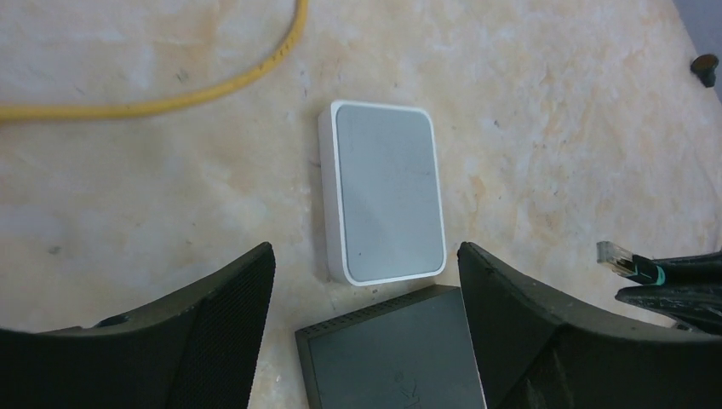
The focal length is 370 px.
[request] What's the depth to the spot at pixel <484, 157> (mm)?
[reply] 281 millimeters.
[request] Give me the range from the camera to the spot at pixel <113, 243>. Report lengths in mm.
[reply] 169 millimeters.
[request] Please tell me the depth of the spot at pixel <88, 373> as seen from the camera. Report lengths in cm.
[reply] 5 centimeters.
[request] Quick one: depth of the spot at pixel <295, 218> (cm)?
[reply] 21 centimeters.
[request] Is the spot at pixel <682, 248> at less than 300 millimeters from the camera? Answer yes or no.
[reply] No.
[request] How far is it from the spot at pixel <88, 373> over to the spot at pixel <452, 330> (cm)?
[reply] 20 centimeters.
